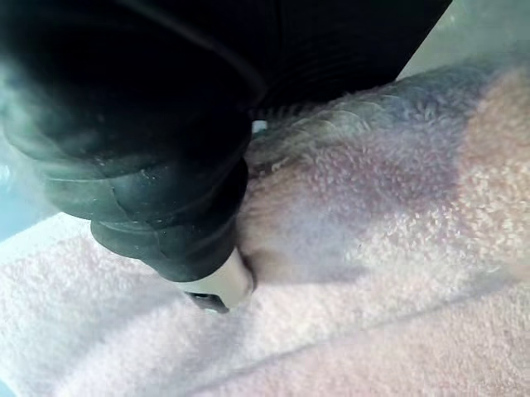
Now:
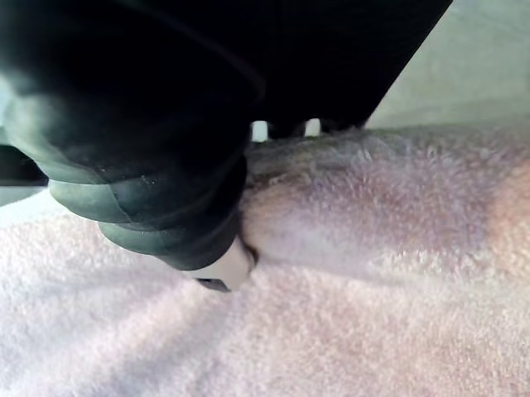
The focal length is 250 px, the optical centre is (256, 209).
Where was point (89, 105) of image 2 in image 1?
on the gripper
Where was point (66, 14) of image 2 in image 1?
on the gripper
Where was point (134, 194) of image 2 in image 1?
on the gripper
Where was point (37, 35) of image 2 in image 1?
on the gripper
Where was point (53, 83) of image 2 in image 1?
on the gripper
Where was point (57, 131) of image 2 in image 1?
on the gripper
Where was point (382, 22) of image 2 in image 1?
on the gripper
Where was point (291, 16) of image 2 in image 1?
on the gripper
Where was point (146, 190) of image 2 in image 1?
on the gripper
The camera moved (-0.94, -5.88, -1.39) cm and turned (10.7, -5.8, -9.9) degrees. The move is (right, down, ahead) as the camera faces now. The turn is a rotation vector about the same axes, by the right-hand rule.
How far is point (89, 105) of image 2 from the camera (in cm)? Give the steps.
Same point in image 1: it moves with the camera, so can't triangulate
Depth by eye ≈ 4.2 cm
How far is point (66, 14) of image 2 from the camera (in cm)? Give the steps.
Same point in image 1: it moves with the camera, so can't triangulate
Depth by eye ≈ 3.3 cm
